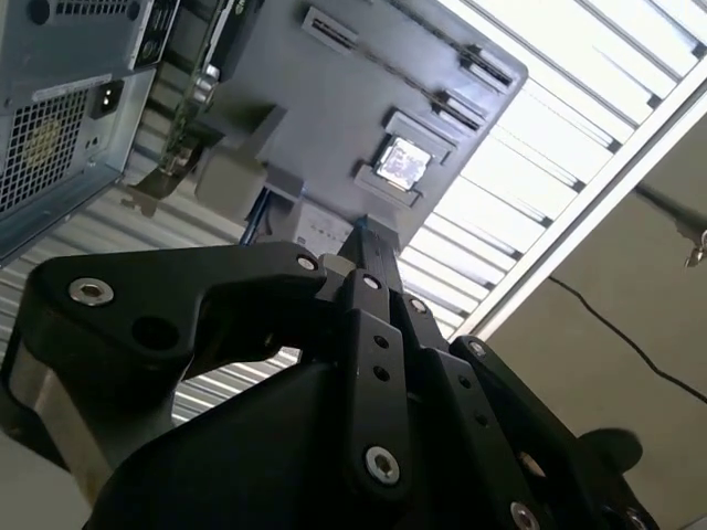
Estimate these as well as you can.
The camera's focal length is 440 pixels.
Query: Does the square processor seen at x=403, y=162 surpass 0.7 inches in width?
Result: Yes.
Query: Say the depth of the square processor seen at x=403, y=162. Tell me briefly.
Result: The square processor seen at x=403, y=162 has a depth from the camera of 33.8 centimeters.
